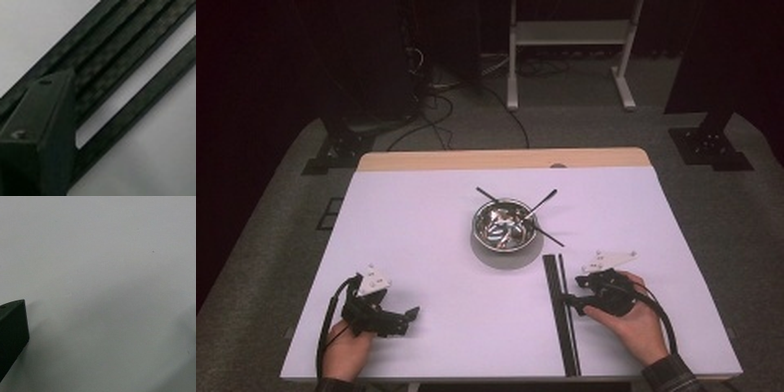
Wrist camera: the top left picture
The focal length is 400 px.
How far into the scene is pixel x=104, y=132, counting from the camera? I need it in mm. 113
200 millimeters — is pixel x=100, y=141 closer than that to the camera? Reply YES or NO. YES
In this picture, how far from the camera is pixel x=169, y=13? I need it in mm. 123
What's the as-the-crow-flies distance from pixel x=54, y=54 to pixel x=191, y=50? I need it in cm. 4
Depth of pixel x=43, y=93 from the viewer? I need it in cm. 9
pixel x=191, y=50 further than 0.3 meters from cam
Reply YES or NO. NO
